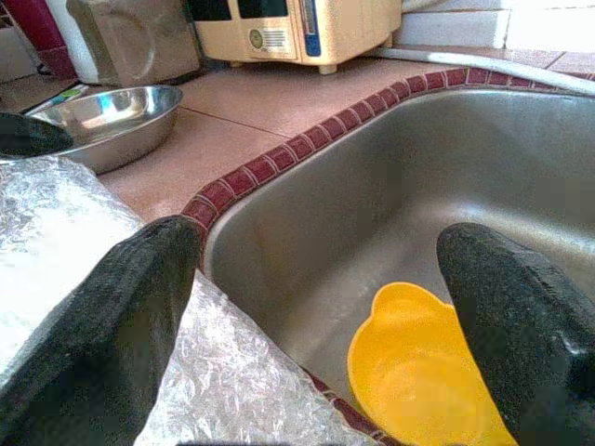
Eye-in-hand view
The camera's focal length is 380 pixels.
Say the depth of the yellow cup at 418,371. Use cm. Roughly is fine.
The yellow cup at 418,371 is at a depth of 26 cm.
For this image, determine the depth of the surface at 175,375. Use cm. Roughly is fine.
From the lens, the surface at 175,375 is about 10 cm away.
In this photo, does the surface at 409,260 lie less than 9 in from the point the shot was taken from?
No
